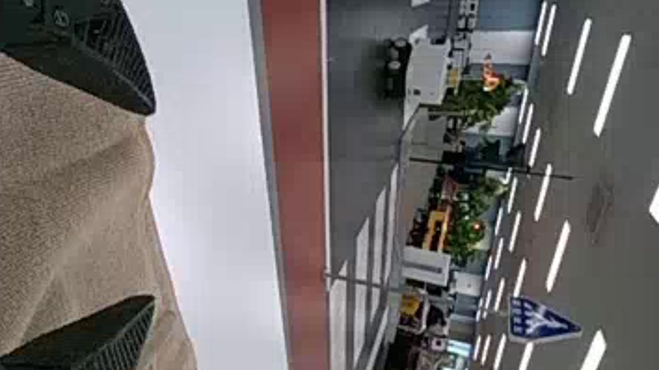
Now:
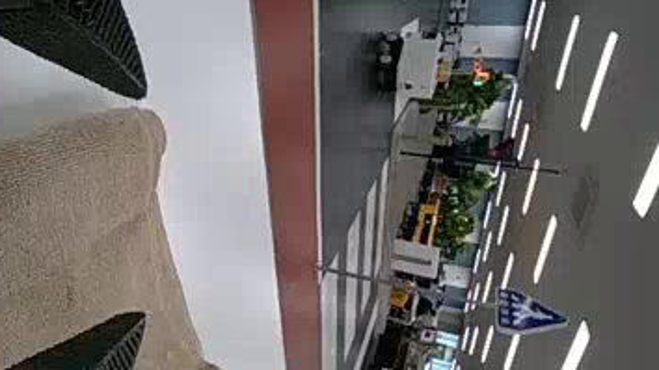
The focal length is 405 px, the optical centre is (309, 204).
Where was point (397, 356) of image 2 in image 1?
[407, 365]
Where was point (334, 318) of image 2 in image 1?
[342, 325]
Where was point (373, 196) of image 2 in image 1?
[382, 203]
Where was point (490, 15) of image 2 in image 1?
[500, 21]
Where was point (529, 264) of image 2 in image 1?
[542, 271]
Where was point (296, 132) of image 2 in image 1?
[304, 138]
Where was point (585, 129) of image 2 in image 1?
[598, 133]
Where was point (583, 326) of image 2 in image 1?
[599, 335]
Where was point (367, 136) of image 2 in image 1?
[375, 143]
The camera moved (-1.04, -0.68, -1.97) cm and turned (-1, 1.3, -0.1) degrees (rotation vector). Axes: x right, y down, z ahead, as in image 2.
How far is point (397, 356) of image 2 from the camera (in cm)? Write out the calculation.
Same point in image 1: (407, 365)
Lens distortion: small
Without the rotation = (407, 365) rotated by (1, -1.3, 0.1) degrees = (396, 356)
Disparity in x = 396 − 397 = -1 px, too small to triangulate
Depth ≈ 854.3 cm
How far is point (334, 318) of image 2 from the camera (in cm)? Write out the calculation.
Same point in image 1: (342, 325)
Lens distortion: small
Without the rotation = (342, 325) rotated by (1, -1.3, 0.1) degrees = (332, 317)
Disparity in x = 332 − 334 = -2 px, too small to triangulate
Depth ≈ 466.5 cm
